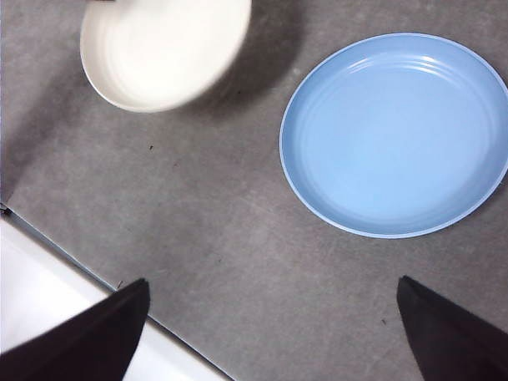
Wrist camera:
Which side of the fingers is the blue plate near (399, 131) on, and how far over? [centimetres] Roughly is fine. 12 cm right
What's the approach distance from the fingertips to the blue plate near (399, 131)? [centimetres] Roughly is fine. 25 cm
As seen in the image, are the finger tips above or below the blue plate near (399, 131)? below
